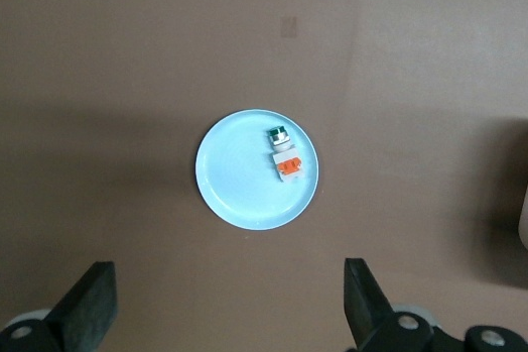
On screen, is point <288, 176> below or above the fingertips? above
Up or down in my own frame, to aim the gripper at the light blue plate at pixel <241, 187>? down
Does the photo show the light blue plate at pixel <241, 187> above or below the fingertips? above
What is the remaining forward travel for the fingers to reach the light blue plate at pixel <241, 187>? 430 mm
